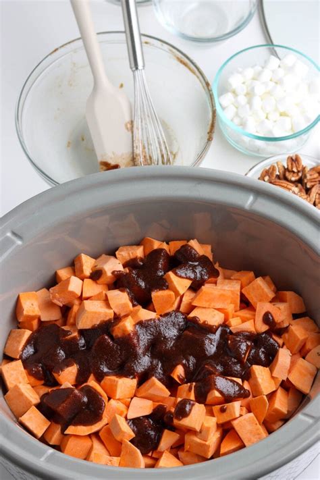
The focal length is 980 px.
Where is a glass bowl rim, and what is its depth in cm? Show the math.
Pixel: (107, 33)
Endpoints: (16, 104), (210, 88)
Apparent size = √((210 - 16)² + (104 - 88)²) = 195 px
True size ≈ 21.4 cm
Distance from the camera = focal length × true size / apparent size = 980 × 21.4 / 195 = 107.5 cm
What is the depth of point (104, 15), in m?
1.205
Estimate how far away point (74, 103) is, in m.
1.119
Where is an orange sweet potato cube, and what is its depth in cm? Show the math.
Pixel: (212, 297)
Endpoints: (194, 297), (231, 298)
Apparent size = √((231 - 194)² + (298 - 297)²) = 37 px
True size ≈ 3.4 cm
Distance from the camera = focal length × true size / apparent size = 980 × 3.4 / 37 = 90.1 cm
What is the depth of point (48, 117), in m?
1.105
